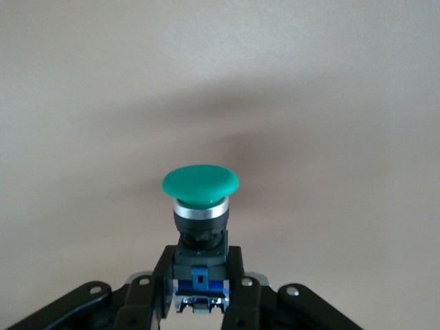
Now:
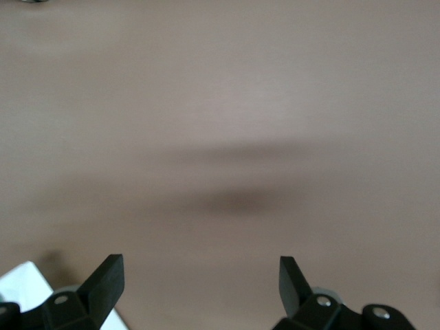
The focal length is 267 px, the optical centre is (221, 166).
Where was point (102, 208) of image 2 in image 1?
[62, 209]
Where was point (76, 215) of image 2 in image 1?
[27, 226]
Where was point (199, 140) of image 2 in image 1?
[191, 68]
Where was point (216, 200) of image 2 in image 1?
[236, 163]
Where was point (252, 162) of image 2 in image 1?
[287, 90]
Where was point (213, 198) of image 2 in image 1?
[231, 161]
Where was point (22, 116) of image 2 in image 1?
out of view
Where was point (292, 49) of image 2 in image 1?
out of view
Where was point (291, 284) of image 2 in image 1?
on the gripper
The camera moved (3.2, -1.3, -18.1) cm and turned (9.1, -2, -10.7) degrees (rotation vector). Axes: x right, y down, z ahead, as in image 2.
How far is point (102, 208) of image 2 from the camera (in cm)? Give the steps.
In image 1: (62, 209)
Lens distortion: small
Without the rotation = (62, 209) rotated by (-9.1, 2, 10.7) degrees = (61, 222)
Shift in x = 61 − 102 = -41 px
Pixels from centre = 61 − 221 = -160 px
Depth = (focal length × move right − pixels from centre × move ahead) ÷ shift = (267 × 3.2 − (-160) × (-18.1)) ÷ (-41) = (854.4 − 2896) ÷ (-41) = -2041.6 ÷ (-41) = 49.8 cm
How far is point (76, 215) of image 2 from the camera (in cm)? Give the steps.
In image 1: (27, 226)
Lens distortion: small
Without the rotation = (27, 226) rotated by (-9.1, 2, 10.7) degrees = (22, 233)
Shift in x = 22 − 76 = -54 px
Pixels from centre = 22 − 221 = -199 px
Depth = (focal length × move right − pixels from centre × move ahead) ÷ shift = (267 × 3.2 − (-199) × (-18.1)) ÷ (-54) = (854.4 − 3601.9) ÷ (-54) = -2747.5 ÷ (-54) = 50.9 cm
